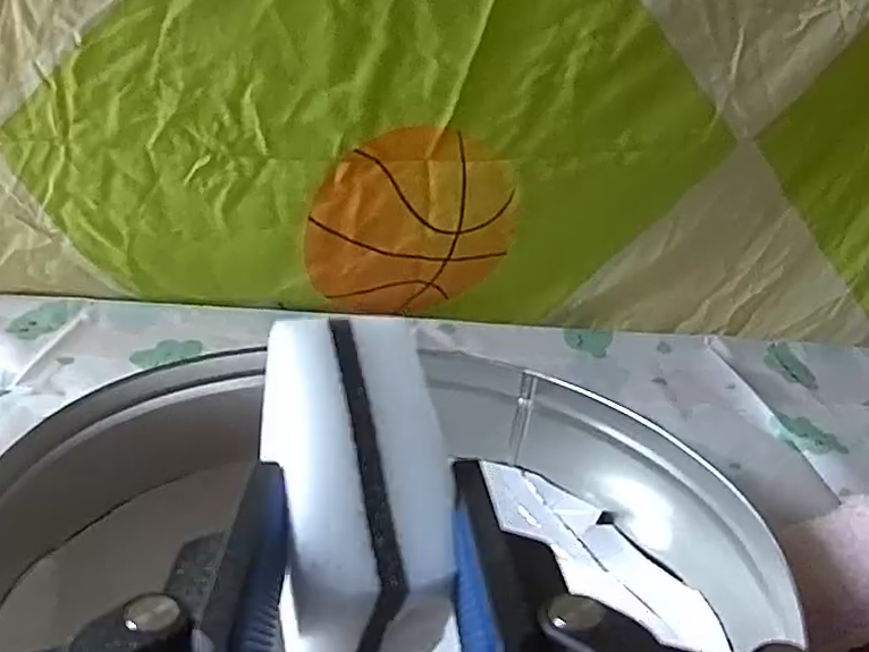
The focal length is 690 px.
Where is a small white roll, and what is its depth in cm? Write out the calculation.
Location: (349, 430)
Edge pixels: (289, 502), (453, 483)
Size in the image = √((453 − 289)² + (502 − 483)²) = 165 px
Real size ≈ 2.6 cm
Depth = focal length × real size ÷ size in the image = 690 × 2.6 ÷ 165 = 10.9 cm
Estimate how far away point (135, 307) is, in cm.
49.8
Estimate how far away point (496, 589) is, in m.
0.08
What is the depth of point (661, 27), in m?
0.42
